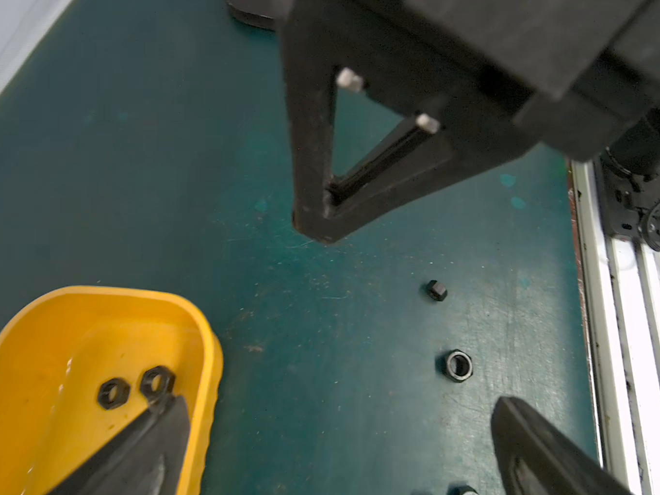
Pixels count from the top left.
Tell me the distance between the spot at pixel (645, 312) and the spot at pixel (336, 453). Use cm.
32.1 cm or so.
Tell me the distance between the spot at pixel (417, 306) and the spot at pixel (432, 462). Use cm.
12.0 cm or so.
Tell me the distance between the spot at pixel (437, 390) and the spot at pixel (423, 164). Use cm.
25.6 cm or so.
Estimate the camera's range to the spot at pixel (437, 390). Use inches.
Approximately 11.5 in.
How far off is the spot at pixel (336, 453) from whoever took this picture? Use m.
0.278 m from the camera.
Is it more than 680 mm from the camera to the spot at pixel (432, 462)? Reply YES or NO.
NO
